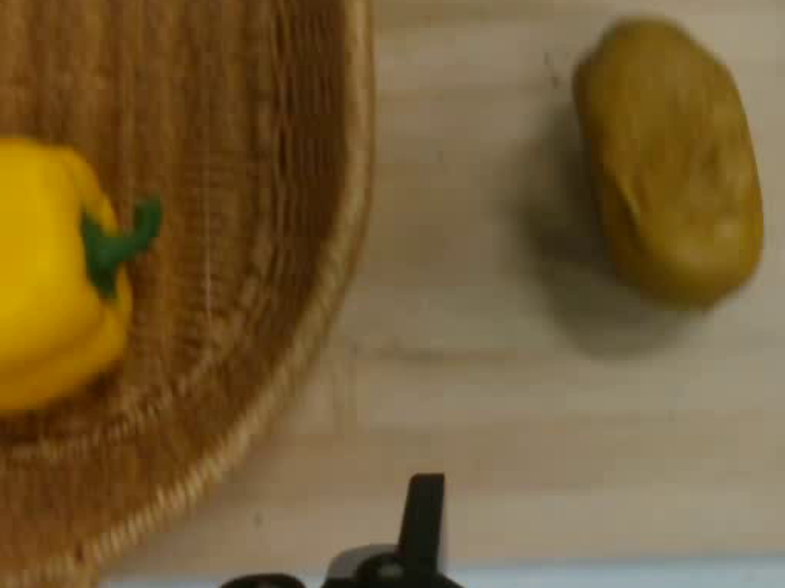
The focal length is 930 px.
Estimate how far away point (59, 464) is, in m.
0.32
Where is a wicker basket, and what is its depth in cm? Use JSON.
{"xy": [210, 88], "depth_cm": 33.8}
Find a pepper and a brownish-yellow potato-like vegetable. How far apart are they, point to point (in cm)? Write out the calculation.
Pepper: pixel (66, 297), depth ≈ 26.8 cm
Brownish-yellow potato-like vegetable: pixel (665, 128), depth ≈ 27.6 cm
Difference across the image ≈ 18.0 cm
Depth difference = 27.6 − 26.8 = 0.8 cm
Distance = √(difference across the image² + depth difference²) = √(18.0² + 0.8²) = 18.0 cm
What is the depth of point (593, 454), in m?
0.32
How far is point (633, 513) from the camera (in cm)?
31.3
